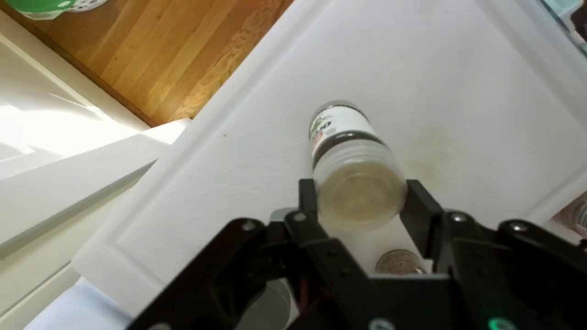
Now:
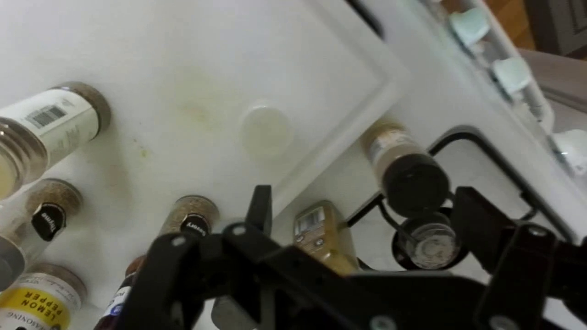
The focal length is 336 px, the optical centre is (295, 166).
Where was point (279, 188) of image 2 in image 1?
hidden
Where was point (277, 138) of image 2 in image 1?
[494, 197]
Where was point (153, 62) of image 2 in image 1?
[397, 123]
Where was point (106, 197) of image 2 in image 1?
hidden
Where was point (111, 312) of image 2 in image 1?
out of view
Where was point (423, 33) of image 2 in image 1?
out of view
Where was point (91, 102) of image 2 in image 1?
hidden
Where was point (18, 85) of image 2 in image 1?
[268, 139]
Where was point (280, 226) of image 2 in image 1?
hidden
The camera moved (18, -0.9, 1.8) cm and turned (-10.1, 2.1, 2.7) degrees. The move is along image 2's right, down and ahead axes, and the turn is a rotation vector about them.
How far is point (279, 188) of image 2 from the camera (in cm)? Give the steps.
In image 1: hidden, so can't triangulate
Depth ≈ 30.7 cm
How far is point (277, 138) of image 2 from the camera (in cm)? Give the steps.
In image 1: (494, 197)
Lens distortion: small
Corrected for the turn = (494, 197) rotated by (10.1, -2.1, -2.7) degrees = (478, 129)
Disparity in x = 478 - 277 = 201 px
Pixels from centre = 478 - 295 = 183 px
Depth = (focal length × move right - pixels from centre × move ahead) / disparity = (336 × 18 - 183 × 1.8) / 201 = (6048 - 329.4) / 201 = 5718.6 / 201 = 28.5 cm
